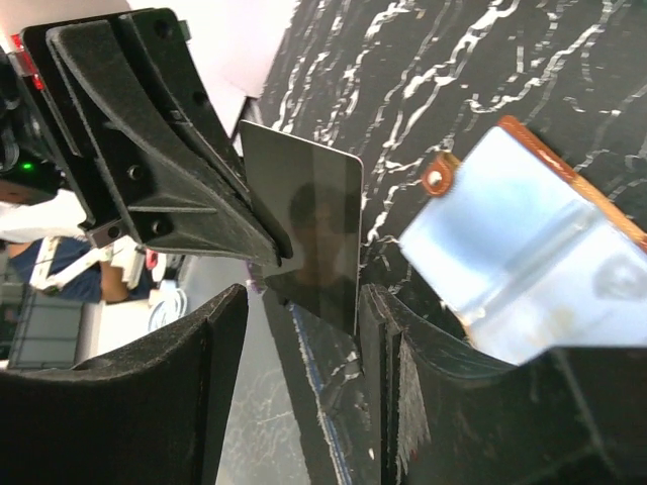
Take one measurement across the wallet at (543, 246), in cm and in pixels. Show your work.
True span: about 10.1 cm
Edges: (466, 331), (596, 189)
Span in the image = sqrt((596 - 466)^2 + (331 - 189)^2) = 193 px
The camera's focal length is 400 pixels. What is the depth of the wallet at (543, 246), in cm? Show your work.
Distance from the camera = focal length * true span / span in the image = 400 * 10.1 / 193 = 20.9 cm
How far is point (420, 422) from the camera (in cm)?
6.6
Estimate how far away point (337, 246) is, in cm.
14.8
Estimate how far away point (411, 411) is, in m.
0.071
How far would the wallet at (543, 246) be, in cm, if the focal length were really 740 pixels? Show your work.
Distance from the camera = focal length * true span / span in the image = 740 * 10.1 / 193 = 38.7 cm
